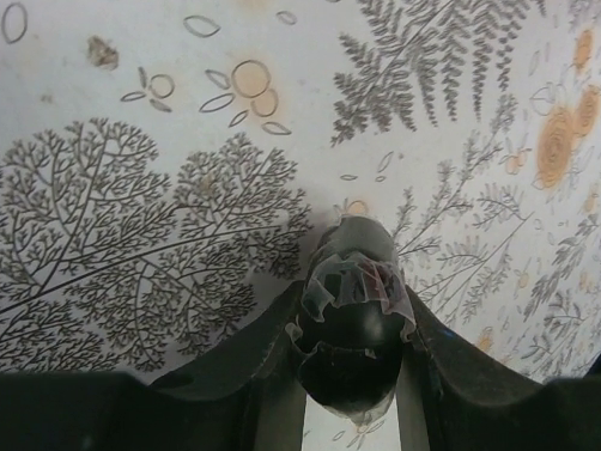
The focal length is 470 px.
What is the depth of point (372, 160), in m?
0.165
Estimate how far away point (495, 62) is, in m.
0.202
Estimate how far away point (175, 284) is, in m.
0.125
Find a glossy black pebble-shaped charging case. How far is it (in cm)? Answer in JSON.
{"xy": [351, 305], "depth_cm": 9.6}
